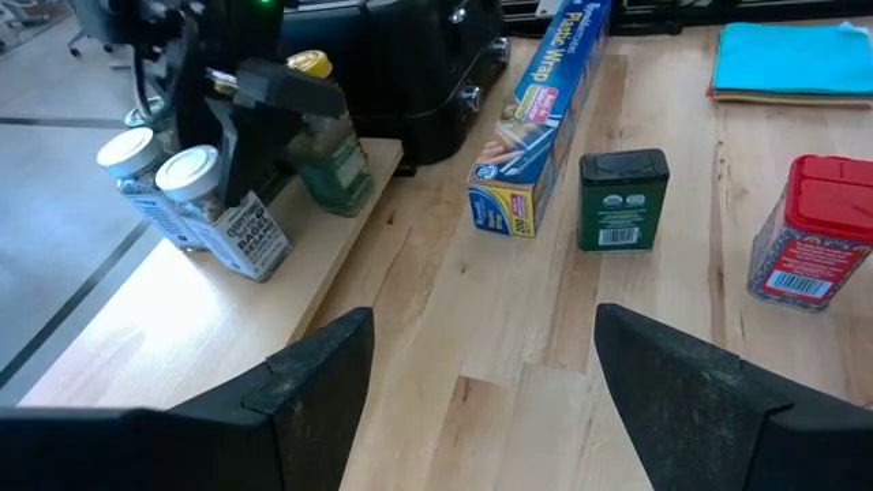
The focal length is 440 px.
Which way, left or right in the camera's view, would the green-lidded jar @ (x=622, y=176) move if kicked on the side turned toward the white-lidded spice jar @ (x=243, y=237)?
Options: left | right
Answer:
right
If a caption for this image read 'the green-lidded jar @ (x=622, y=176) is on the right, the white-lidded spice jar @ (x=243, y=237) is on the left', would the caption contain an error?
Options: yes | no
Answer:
no
